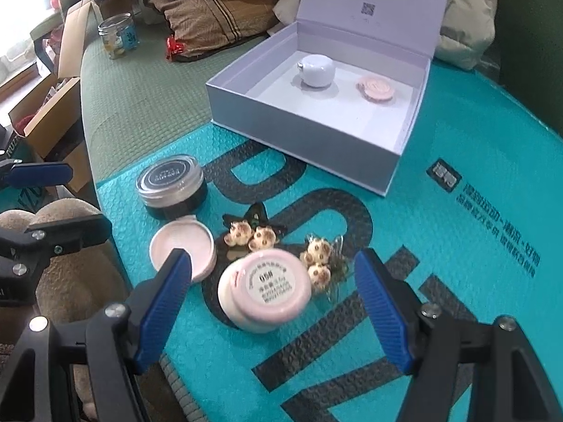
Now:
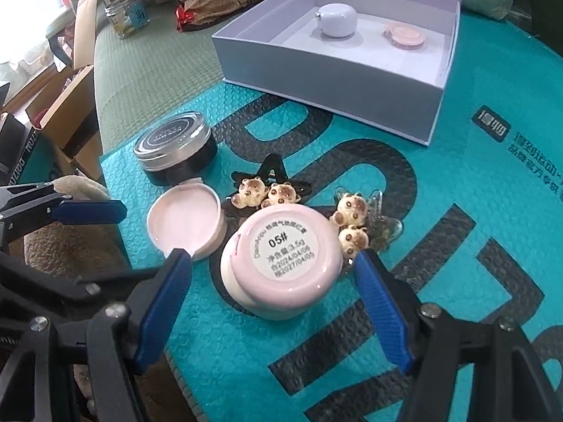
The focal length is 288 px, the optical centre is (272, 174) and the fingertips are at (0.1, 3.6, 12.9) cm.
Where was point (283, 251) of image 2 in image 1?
[270, 284]
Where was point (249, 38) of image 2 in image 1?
[239, 89]
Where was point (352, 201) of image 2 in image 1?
[319, 245]
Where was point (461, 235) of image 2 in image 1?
[407, 271]
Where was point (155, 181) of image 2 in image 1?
[153, 214]
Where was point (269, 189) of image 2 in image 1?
[255, 232]
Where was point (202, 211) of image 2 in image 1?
[197, 244]
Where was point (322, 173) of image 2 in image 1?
[295, 216]
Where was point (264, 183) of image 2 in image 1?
[250, 226]
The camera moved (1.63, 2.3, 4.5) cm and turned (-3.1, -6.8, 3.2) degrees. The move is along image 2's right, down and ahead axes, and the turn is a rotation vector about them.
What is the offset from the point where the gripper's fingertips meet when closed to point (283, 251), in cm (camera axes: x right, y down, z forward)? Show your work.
Match in image 1: (270, 284)
Lens distortion: small
Without the rotation = (270, 284) rotated by (3.1, 6.8, -3.2) degrees = (310, 266)
Disparity in x = 310 − 283 = 27 px
Pixels from centre = 310 − 272 = 38 px
Depth = (focal length × move right − pixels from centre × move ahead) ÷ disparity = (288 × 1.63 − 38 × 4.5) ÷ 27 = (469.44 − 171) ÷ 27 = 298.44 ÷ 27 = 11.1 cm
Right of the camera = (x − centre x) × depth ÷ focal length = (283 − 272) × 11.1 ÷ 288 = 0.4 cm
Down from the camera = (y − centre y) × depth ÷ focal length = (251 − 174) × 11.1 ÷ 288 = 3.0 cm
From the fingertips = (right, down, depth) − fingertips = (0.4, 3.0, 11.1) − (0.1, 3.6, 12.9) = (0.3, -0.6, -1.8) cm
Is that point where the fingertips would close? maybe
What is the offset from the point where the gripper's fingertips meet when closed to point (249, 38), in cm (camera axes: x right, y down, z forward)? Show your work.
Match in image 1: (239, 89)
Lens distortion: too large to triangulate
Estimated depth ≈ 29.8 cm
Right of the camera ≈ -2.6 cm
Down from the camera ≈ -15.5 cm
From the fingertips = (right, down, depth) − fingertips = (-2.6, -15.5, 29.8) − (0.1, 3.6, 12.9) = (-2.7, -19.1, 16.9) cm
Is that point where the fingertips would close? no
